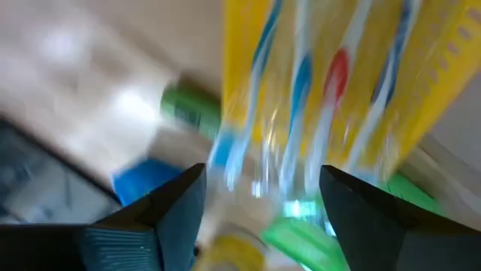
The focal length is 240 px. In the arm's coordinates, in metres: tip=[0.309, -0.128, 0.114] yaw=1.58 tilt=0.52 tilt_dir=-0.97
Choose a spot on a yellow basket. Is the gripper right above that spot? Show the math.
Yellow basket: at (428, 68)
Going straight down, the gripper lands at: (299, 116)
Error right in the image ~ 0.060 m
Error up in the image ~ 0.034 m
Image right, in the arm's axes = (cos(yaw), sin(yaw)) = (cos(1.58), sin(1.58)) = (-0.009, 1.000)
Image up, in the arm's axes = (-sin(yaw), cos(yaw)) = (-1.000, -0.009)
Move = error right * image right + error up * image up = 0.060 * (-0.009, 1.000) + 0.034 * (-1.000, -0.009) = (-0.035, 0.060) m
Target = tip + move = (0.309, -0.128) + (-0.035, 0.060) = (0.274, -0.068) m
Length of the move = sqrt((-0.035)**2 + 0.060**2) = 0.069 m
Lined up (within 0.02 m)? 0.069 >= 0.02, so no
